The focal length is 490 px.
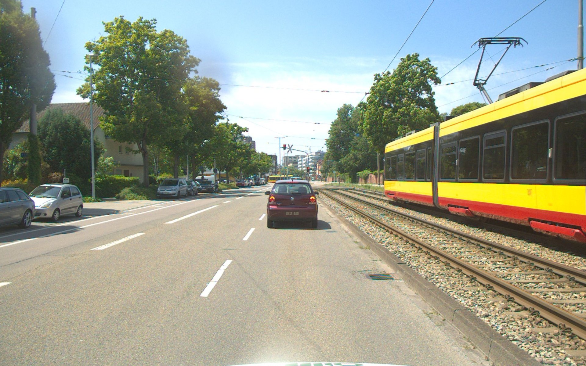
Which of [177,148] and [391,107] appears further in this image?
[391,107]

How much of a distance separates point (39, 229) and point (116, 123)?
24.5 meters

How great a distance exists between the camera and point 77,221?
72.0 ft

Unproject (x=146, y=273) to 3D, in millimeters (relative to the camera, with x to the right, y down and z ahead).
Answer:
(-2443, 1441, 7945)

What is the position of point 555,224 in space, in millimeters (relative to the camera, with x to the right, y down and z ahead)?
(5273, 865, 10084)

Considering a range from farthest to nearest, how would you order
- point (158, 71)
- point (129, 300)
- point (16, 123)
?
point (158, 71), point (16, 123), point (129, 300)

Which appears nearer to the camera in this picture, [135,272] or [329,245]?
[135,272]

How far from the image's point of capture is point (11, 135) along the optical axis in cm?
2721

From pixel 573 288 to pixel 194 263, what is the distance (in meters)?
6.23

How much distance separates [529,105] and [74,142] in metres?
33.6

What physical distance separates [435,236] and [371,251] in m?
3.19

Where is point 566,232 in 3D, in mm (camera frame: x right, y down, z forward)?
(5269, 982, 9676)

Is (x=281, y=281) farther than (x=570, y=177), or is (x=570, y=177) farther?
(x=570, y=177)

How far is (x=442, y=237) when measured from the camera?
1319cm

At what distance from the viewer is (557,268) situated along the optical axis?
321 inches

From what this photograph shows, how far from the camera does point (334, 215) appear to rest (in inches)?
811

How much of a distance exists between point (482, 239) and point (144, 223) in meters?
11.5

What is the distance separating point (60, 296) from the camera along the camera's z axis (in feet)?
21.1

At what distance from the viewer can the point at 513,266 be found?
875cm

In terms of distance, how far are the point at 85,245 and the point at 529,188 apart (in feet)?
34.2

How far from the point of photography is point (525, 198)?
11.5 m

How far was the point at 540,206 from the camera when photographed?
10763 mm

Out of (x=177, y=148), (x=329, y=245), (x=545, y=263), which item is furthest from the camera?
(x=177, y=148)
